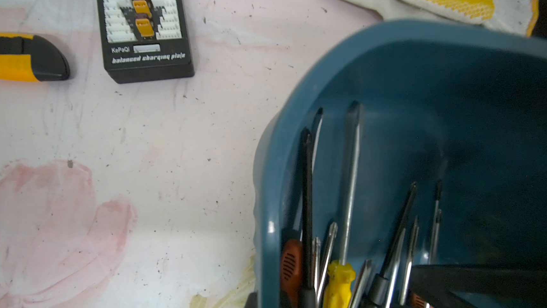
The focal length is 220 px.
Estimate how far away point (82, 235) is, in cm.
16.9
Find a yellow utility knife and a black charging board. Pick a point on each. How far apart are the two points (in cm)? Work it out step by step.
Yellow utility knife: at (13, 57), depth ≈ 16.6 cm
Black charging board: at (141, 58), depth ≈ 17.8 cm
Gap in the image plane ≈ 9.2 cm
Depth gap = 17.8 − 16.6 = 1.2 cm
Distance = √(gap in the image plane² + depth gap²) = √(9.2² + 1.2²) = 9.3 cm
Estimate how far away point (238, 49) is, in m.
0.212
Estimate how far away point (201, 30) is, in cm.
21.0
